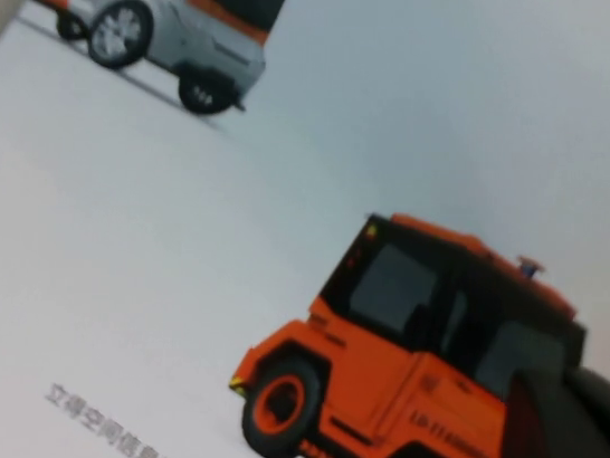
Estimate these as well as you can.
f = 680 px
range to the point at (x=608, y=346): 5.6 in
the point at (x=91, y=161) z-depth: 6.6 in
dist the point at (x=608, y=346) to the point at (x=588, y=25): 3.0 in
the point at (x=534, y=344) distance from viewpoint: 5.6 in
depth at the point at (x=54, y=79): 7.0 in
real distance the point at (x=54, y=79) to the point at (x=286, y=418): 4.2 in
